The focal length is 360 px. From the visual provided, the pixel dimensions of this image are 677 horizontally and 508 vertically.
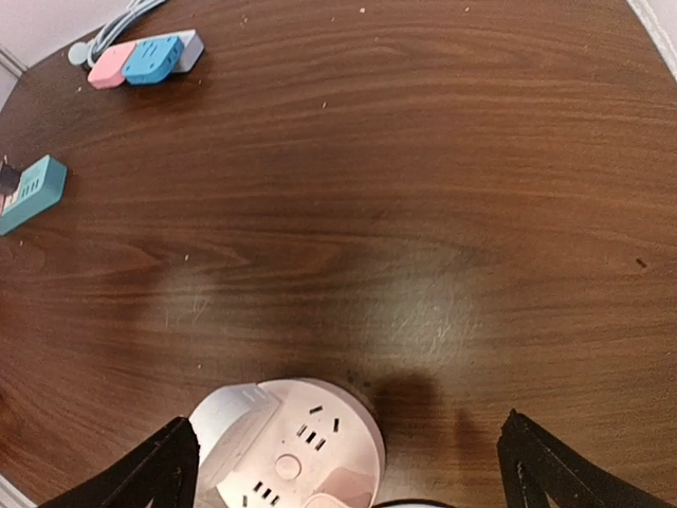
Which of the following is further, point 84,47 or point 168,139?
point 84,47

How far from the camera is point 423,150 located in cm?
24.6

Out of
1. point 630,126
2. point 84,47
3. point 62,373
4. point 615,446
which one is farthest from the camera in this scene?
point 84,47

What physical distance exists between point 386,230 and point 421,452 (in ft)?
0.465

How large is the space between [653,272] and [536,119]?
0.145 meters

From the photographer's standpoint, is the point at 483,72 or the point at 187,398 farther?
the point at 483,72

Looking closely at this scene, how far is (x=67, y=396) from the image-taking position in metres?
0.241

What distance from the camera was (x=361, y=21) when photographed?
30.5cm

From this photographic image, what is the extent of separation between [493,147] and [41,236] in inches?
18.21

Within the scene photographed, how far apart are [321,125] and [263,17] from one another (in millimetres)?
191

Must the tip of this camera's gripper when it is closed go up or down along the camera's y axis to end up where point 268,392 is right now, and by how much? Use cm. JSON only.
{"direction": "down", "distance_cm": 1.9}

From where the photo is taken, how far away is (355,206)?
242 millimetres

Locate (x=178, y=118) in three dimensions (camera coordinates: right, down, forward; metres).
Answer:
(-0.162, -0.131, 0.309)

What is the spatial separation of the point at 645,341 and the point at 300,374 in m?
0.232

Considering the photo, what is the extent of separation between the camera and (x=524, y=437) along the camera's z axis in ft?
0.258

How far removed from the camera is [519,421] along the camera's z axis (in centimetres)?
8.3

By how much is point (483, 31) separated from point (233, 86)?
0.244 m

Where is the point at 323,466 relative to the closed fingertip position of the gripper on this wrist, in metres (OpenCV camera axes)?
(-0.013, 0.060, 0.076)

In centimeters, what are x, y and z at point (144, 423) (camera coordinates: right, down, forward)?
(-15.1, 13.0, 22.1)

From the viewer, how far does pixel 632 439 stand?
0.157m

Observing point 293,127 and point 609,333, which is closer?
point 609,333

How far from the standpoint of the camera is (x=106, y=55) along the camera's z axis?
0.320m

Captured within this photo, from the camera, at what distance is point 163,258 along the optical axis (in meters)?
0.261

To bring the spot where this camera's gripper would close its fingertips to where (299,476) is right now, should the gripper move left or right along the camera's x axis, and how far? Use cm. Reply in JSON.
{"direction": "left", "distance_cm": 2.5}

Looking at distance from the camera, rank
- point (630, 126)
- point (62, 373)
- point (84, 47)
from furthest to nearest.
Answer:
point (84, 47) > point (62, 373) > point (630, 126)

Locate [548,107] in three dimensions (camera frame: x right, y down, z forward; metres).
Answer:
(0.164, -0.115, 0.239)

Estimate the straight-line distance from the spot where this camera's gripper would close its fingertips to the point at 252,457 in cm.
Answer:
11.5
